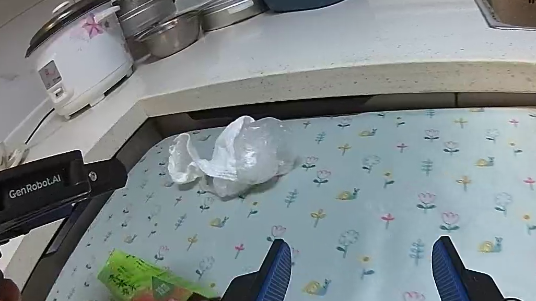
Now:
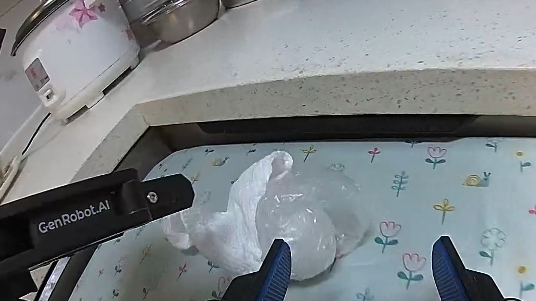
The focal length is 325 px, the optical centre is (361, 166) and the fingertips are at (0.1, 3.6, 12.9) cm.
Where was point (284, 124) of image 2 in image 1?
[252, 110]
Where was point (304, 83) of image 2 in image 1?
[264, 79]
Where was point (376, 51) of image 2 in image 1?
[321, 58]
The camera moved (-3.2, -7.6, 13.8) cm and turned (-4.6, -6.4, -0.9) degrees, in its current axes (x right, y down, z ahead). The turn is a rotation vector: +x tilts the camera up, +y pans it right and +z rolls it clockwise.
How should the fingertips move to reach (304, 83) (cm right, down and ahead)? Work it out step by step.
Match in image 1: (264, 79)
Lens distortion: too large to triangulate
Depth ~ 25.3 cm
Right of the camera ~ -4.6 cm
Down from the camera ~ -6.7 cm
Offset = (right, down, depth) - fingertips = (-4.6, -6.7, 25.3) - (0.1, 3.6, 12.9) = (-4.7, -10.3, 12.4) cm
Between the fingers? no
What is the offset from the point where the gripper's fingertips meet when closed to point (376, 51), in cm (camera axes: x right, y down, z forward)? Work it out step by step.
Match in image 1: (321, 58)
Lens distortion: too large to triangulate
Depth ~ 24.9 cm
Right of the camera ~ 1.2 cm
Down from the camera ~ -9.2 cm
Offset = (right, down, depth) - fingertips = (1.2, -9.2, 24.9) - (0.1, 3.6, 12.9) = (1.1, -12.8, 12.0) cm
Between the fingers? no
